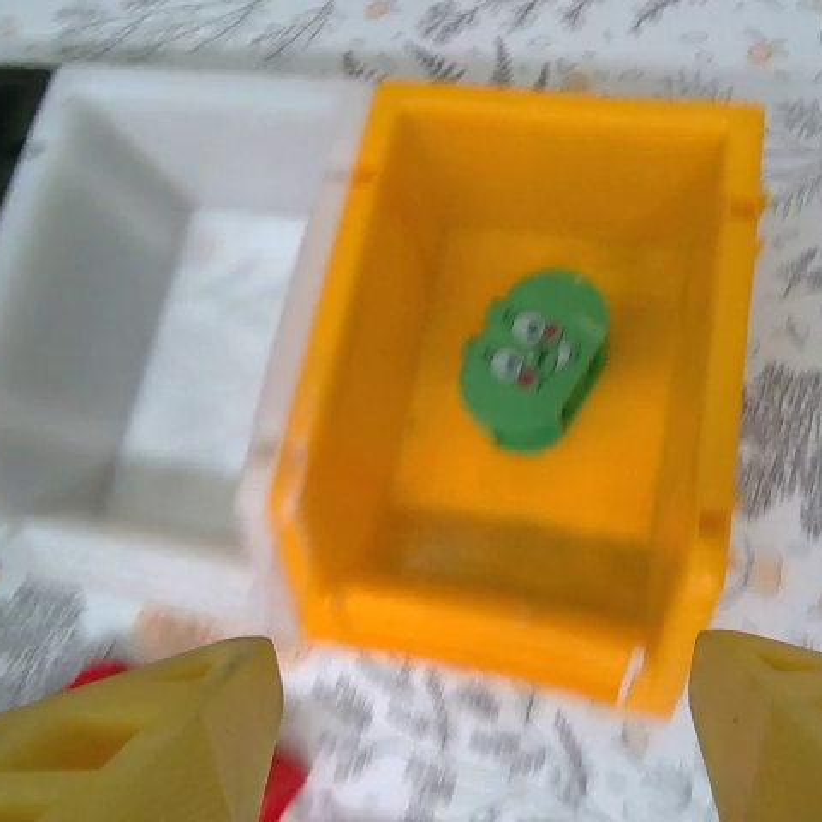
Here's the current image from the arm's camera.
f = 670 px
Can you tell me the distance from the gripper's fingers to the white bin near 113,398? Answer in centimetres. Answer in JSON.
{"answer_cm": 23.7}
pointing line of jaws within 3.6 cm of the yellow-orange bin near 562,565
Answer in JSON.
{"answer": false}
Going 5 cm along the direction the fingers point: short of the yellow-orange bin near 562,565 still? Answer in JSON.
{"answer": true}
